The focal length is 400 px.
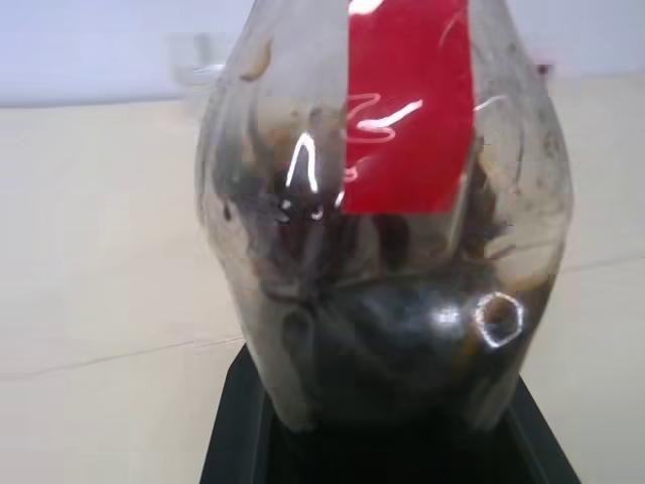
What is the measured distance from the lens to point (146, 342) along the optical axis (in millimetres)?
187

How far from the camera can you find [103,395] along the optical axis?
16.5cm

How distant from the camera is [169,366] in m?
0.175

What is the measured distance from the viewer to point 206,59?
1.236ft

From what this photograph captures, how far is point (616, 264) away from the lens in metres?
0.223

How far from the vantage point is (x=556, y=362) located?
172mm

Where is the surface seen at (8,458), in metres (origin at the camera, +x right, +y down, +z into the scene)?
(-0.117, 0.081, 0.146)

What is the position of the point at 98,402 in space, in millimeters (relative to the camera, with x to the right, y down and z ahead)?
(-93, 67, 162)

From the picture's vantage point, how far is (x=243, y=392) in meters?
0.070

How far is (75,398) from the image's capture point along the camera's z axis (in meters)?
0.164

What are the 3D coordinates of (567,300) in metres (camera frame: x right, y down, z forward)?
(0.121, 0.030, 0.199)

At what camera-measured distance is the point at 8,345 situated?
0.615 ft
